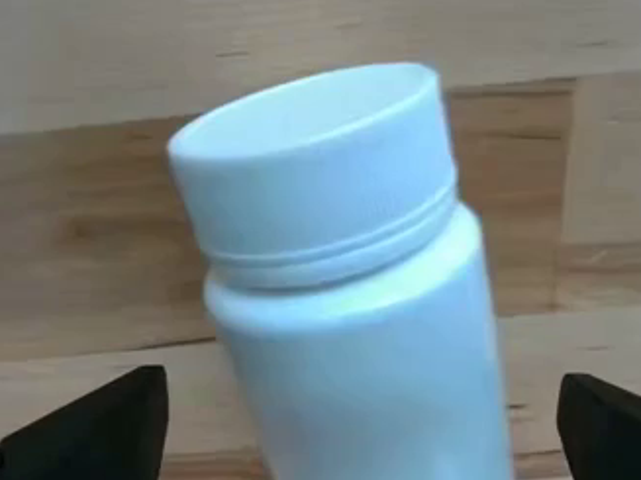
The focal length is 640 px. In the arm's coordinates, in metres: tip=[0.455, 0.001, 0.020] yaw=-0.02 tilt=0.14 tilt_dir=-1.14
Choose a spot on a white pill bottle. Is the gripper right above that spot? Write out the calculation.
White pill bottle: at (349, 345)
Going straight down, the gripper lands at: (373, 404)
Error right in the picture: about -0.007 m
Error up in the picture: about 0.026 m
Picture right, in the arm's axes = (cos(yaw), sin(yaw)) = (cos(-0.02), sin(-0.02)) = (1.000, -0.020)
Picture up, in the arm's axes = (-sin(yaw), cos(yaw)) = (0.020, 1.000)
Move = error right * picture right + error up * picture up = -0.007 * (1.000, -0.020) + 0.026 * (0.020, 1.000) = (-0.006, 0.026) m
Target = tip + move = (0.455, 0.001) + (-0.006, 0.026) = (0.449, 0.027) m
Distance to move = sqrt((-0.006)^2 + 0.026^2) = 0.027 m
Lined up (within 0.02 m)? 0.027 >= 0.02, so no
